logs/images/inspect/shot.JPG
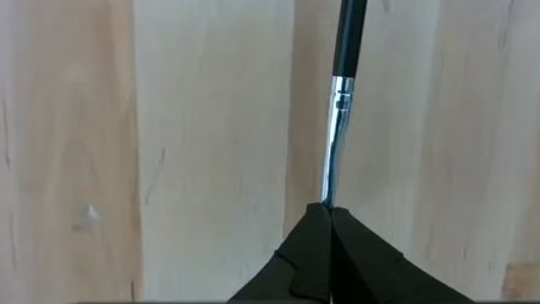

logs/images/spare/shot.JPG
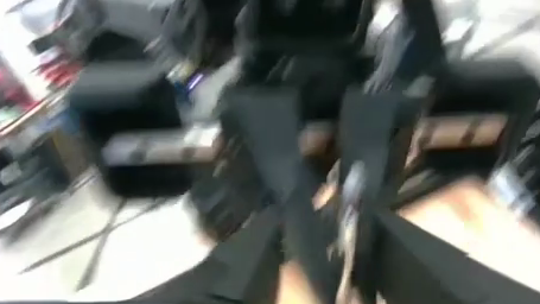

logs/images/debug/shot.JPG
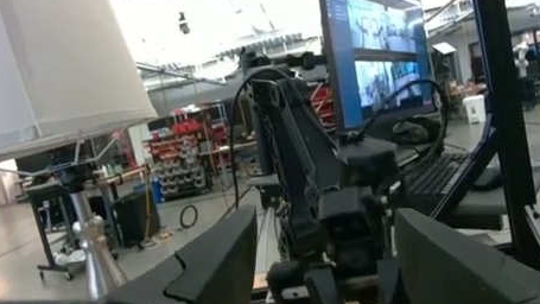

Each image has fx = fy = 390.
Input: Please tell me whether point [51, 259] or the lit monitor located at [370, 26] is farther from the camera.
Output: point [51, 259]
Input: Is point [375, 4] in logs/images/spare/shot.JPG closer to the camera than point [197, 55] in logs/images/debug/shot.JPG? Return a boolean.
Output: true
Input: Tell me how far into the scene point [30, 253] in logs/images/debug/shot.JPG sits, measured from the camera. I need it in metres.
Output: about 5.027 m
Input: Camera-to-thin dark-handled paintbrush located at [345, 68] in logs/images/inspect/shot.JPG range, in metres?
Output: about 0.098 m
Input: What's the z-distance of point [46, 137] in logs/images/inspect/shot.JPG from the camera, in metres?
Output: about 0.107 m
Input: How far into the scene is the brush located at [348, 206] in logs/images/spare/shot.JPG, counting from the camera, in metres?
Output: about 0.127 m
